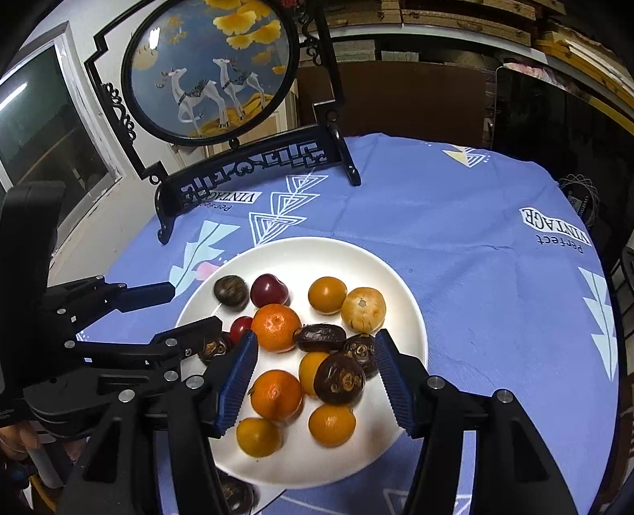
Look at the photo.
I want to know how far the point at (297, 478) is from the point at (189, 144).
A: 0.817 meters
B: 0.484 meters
B
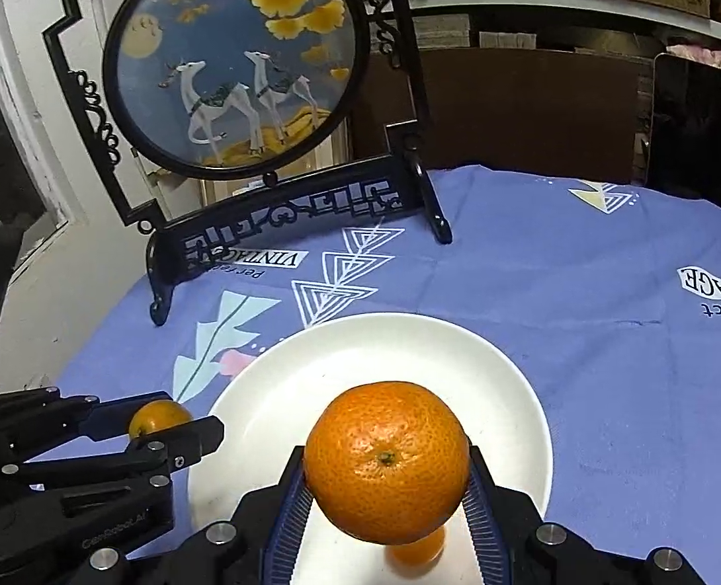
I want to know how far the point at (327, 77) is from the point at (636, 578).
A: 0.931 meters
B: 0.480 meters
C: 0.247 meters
B
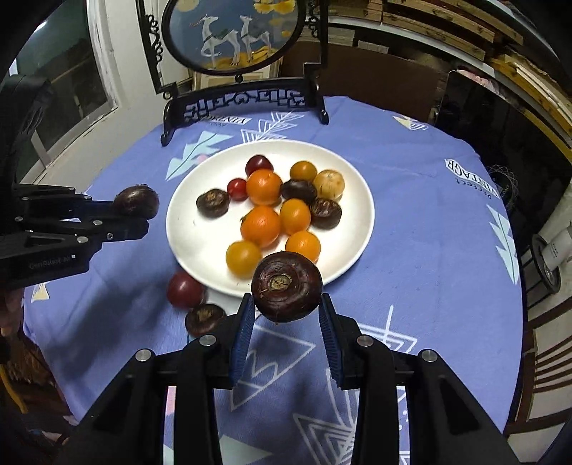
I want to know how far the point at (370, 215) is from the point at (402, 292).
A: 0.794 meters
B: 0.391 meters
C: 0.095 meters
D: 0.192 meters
C
